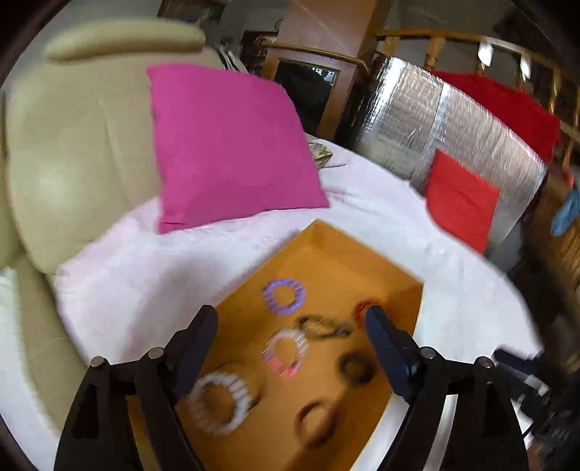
Which sits in front relative to the camera, pixel <266, 396> or pixel <265, 105>? Answer in JSON.
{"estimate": "pixel <266, 396>"}

Which sits in front relative to the camera, pixel <145, 101> or pixel <317, 348>? Answer in JSON.
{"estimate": "pixel <317, 348>"}

Which sits in front relative to the camera, pixel <392, 85> or pixel <129, 336>? Answer in JSON.
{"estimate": "pixel <129, 336>"}

Along the viewing direction, how far away is pixel <361, 284>, in metres? Answer in JSON.
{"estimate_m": 0.345}

I want to know how far pixel <361, 284> is from pixel <265, 105>. (Unit: metres) Answer in JSON.
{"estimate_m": 0.406}

Please give distance of pixel <317, 348> from pixel <266, 396>. (Unit: metres) Answer in JSON.
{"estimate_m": 0.086}

